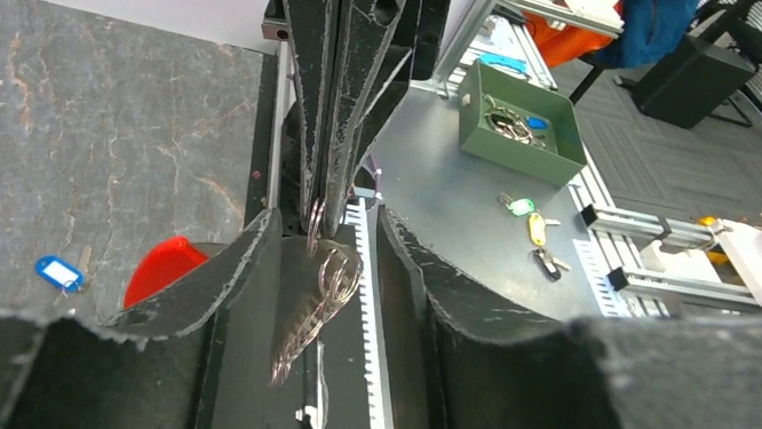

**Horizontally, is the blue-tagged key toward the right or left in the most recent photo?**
left

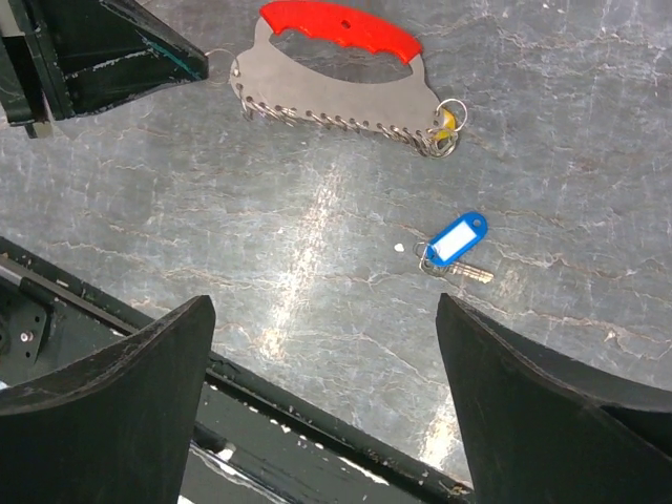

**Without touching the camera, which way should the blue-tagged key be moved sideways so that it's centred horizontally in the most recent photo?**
left

